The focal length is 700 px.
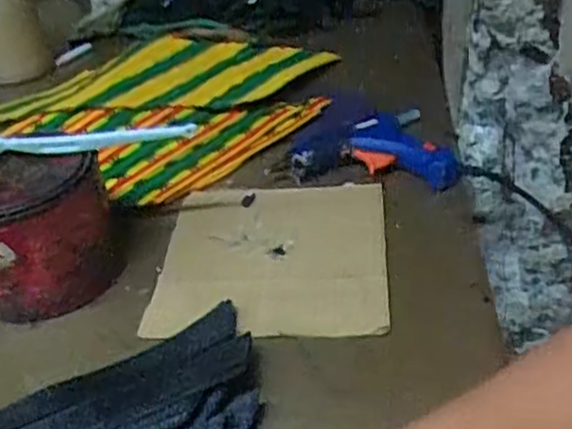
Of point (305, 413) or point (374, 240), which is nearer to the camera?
point (305, 413)

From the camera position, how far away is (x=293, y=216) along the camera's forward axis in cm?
51.3

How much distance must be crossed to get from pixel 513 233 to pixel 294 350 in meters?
0.256

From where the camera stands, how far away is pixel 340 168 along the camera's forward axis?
0.564m

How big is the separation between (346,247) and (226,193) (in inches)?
4.86

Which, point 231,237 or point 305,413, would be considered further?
point 231,237

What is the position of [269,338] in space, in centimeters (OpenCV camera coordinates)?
(-1.0, 7.5, 42.2)

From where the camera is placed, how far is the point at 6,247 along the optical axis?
42.6 cm

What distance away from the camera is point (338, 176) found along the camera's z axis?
555 mm

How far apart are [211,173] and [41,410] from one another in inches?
10.01

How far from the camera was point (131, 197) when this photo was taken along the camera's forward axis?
554 mm

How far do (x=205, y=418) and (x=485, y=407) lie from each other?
0.153 m

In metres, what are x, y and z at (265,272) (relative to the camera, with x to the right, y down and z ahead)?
(-0.014, 0.039, 0.468)

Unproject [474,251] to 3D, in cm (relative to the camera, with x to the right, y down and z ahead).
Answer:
(13.1, 2.6, 48.9)

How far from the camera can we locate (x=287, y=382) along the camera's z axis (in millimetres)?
391

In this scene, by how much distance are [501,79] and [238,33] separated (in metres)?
0.385

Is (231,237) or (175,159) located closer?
(231,237)

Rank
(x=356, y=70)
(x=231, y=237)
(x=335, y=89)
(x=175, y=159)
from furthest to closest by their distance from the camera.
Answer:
(x=356, y=70), (x=335, y=89), (x=175, y=159), (x=231, y=237)

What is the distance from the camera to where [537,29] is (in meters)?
0.446

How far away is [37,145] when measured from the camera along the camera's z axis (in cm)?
46.2

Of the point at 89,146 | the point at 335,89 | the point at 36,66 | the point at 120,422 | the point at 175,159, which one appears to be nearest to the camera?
the point at 120,422

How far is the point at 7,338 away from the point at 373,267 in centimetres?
23.8

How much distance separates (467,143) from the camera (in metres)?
0.604
